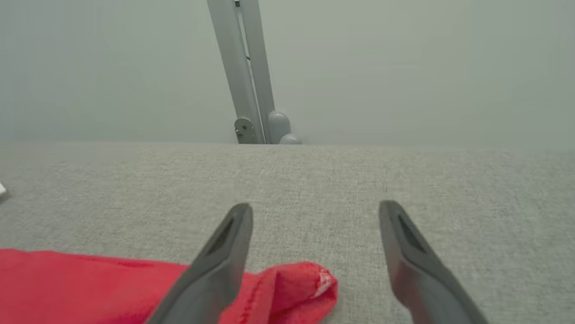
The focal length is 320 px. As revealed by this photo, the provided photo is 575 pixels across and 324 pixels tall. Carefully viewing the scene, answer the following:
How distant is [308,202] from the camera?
20.8 cm

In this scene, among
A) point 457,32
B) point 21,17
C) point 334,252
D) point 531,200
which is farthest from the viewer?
point 21,17

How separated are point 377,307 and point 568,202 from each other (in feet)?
0.490

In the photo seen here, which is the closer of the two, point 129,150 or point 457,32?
point 129,150

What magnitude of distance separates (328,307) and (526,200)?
14.9 centimetres

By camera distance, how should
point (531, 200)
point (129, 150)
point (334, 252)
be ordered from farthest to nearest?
1. point (129, 150)
2. point (531, 200)
3. point (334, 252)

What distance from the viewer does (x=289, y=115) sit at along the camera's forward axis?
1.923 ft

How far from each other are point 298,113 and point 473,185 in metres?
0.399

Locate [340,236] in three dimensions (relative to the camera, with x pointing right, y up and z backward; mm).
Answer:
(30, -43, -180)

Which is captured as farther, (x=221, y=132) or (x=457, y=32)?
(x=221, y=132)

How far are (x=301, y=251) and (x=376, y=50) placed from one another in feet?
1.310

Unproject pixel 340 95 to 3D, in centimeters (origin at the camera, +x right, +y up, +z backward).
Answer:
(8.8, 10.9, -54.2)

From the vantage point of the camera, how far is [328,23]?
1.568 feet

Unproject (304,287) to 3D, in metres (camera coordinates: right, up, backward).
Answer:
(0.007, -0.054, -0.134)

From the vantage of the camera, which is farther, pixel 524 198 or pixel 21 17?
pixel 21 17

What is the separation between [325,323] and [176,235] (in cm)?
10.4

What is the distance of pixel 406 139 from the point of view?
0.560 metres

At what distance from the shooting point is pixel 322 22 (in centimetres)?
47.9

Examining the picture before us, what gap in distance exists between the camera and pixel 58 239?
20.0cm

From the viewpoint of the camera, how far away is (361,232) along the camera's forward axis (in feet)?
0.594

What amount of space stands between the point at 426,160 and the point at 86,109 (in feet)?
2.156

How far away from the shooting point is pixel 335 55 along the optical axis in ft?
1.653

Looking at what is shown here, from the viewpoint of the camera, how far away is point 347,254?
169 mm
